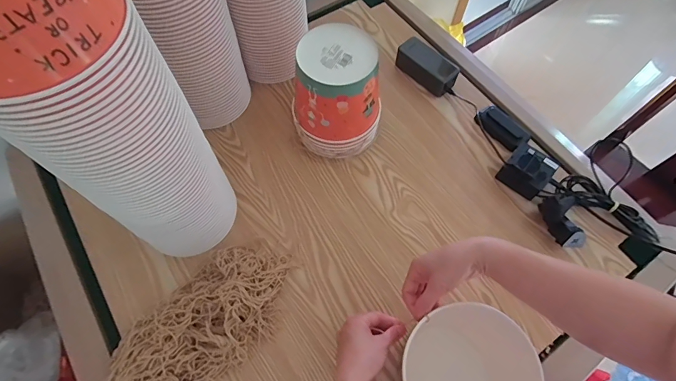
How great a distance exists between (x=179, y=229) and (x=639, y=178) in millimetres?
1266

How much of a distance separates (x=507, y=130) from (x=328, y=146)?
0.352 m

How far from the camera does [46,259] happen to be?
0.650 m

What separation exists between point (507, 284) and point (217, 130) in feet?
1.906

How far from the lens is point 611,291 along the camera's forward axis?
1.282ft

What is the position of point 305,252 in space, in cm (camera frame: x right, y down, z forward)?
(-5.6, 10.5, 64.5)

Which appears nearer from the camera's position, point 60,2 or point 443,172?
point 60,2

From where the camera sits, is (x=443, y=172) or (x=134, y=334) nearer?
(x=134, y=334)

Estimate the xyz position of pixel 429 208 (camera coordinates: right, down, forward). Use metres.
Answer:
(0.166, 0.032, 0.684)

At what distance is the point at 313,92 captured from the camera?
0.592m

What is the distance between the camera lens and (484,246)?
0.445 m

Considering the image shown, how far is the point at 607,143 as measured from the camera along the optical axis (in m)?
1.159

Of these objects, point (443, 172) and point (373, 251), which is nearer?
point (373, 251)

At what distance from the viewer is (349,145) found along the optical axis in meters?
0.697

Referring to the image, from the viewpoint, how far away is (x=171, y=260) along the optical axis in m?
0.642

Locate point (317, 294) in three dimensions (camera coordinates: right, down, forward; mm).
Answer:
(-34, 169, 617)

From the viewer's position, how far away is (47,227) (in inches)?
26.38

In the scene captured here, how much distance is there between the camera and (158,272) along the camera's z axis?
63.4cm

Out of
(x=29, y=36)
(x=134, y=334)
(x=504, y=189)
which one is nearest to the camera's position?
(x=29, y=36)

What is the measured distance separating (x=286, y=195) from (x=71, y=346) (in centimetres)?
40.7

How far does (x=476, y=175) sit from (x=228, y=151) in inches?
18.76

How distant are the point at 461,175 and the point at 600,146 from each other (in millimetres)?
771

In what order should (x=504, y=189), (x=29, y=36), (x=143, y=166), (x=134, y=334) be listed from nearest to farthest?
(x=29, y=36), (x=143, y=166), (x=134, y=334), (x=504, y=189)
